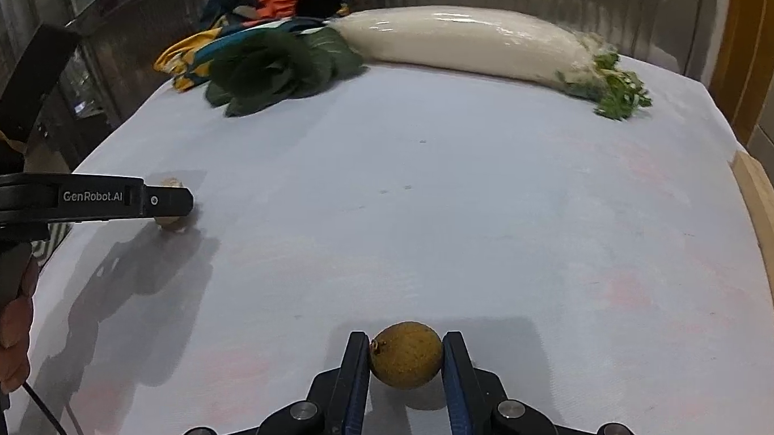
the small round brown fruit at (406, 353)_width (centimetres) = 2.4
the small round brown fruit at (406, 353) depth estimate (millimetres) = 110
